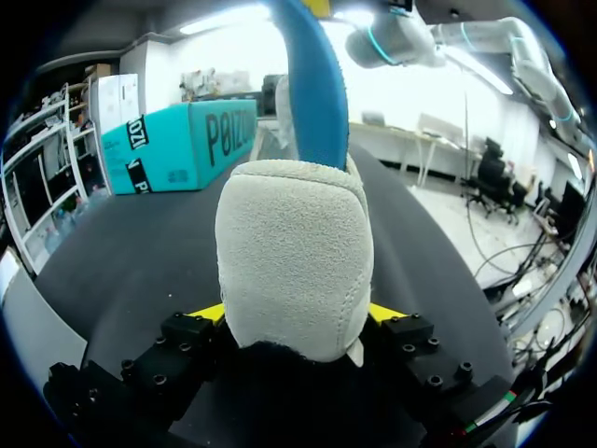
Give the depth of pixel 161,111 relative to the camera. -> Depth: 22.1 cm.
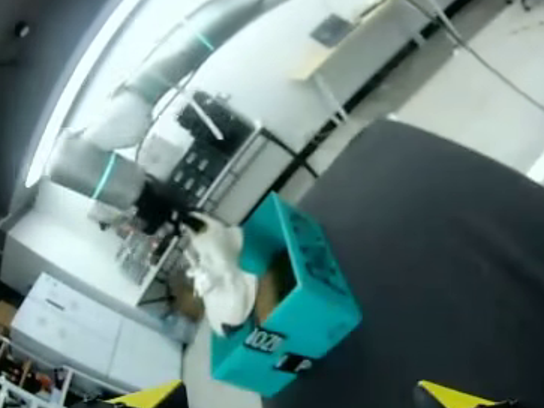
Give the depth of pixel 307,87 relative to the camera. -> Depth: 302.9 cm.
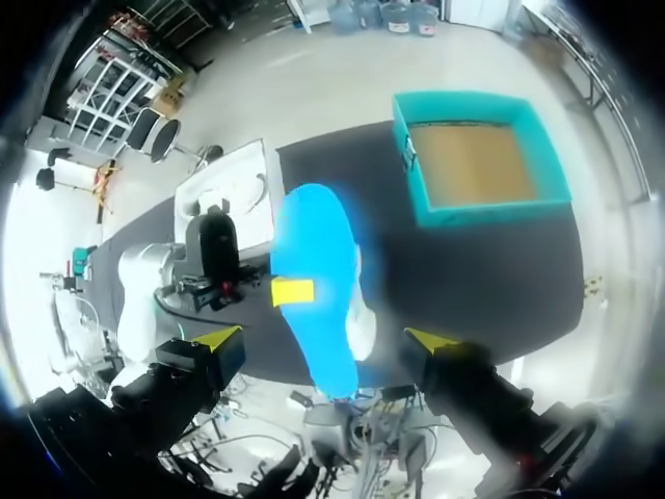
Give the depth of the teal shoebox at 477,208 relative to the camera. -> Depth: 32.0 cm.
